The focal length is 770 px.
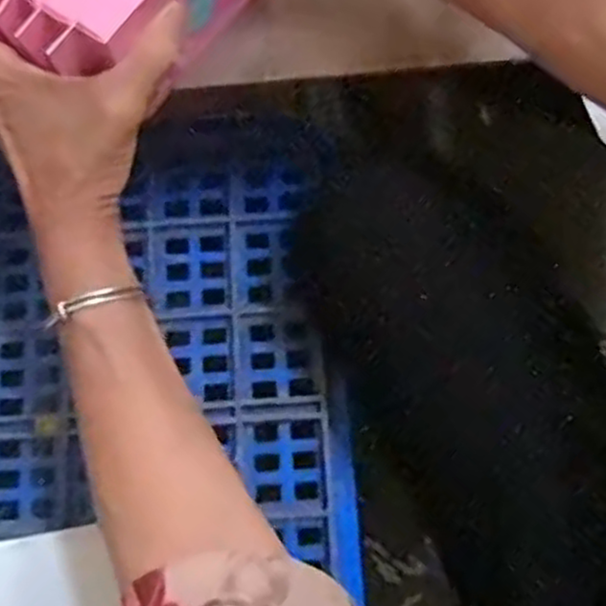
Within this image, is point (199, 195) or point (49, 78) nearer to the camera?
point (49, 78)

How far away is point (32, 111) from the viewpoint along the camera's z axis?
0.353 m

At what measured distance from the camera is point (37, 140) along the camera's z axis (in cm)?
35.6

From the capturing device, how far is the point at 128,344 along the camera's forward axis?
1.174 feet

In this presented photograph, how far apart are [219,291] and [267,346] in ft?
0.163

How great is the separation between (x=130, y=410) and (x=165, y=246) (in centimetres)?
19.6

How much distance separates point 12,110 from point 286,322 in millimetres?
224

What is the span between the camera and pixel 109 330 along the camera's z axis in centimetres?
35.6

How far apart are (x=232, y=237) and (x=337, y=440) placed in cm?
15.1

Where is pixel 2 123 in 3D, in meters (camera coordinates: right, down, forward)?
(-0.142, -0.085, 0.358)

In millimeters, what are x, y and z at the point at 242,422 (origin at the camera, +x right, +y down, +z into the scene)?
(-38, 74, 490)

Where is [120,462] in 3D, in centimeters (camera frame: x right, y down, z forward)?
(-7.9, 6.8, 33.9)

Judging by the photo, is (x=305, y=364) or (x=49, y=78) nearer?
(x=49, y=78)

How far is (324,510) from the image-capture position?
0.484 metres

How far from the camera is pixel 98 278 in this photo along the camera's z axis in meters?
0.365

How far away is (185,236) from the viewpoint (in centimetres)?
52.2

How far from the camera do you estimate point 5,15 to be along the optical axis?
1.099 ft

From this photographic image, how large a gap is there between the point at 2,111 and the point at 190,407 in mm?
164

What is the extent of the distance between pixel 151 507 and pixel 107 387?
55mm

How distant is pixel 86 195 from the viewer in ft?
1.204
